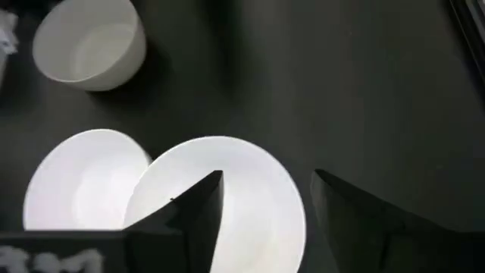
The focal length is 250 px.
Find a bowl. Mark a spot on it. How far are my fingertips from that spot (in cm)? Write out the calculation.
Where the fingertips would meet: pixel (267, 179), depth ≈ 10.9 cm
Bowl: pixel (89, 42), depth ≈ 41.6 cm
Ahead = object depth - fingertip depth = 41.6 - 10.9 = 30.7 cm
Right of the fingertips ≈ -27.4 cm
Down from the fingertips ≈ -18.2 cm
Straight-line distance = sqrt(ahead^2 + right^2 + down^2) = sqrt(30.7^2 + (-27.4)^2 + (-18.2)^2) = 45.0 cm
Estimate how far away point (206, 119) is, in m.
0.369
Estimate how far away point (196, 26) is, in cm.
42.5
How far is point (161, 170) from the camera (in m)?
0.255
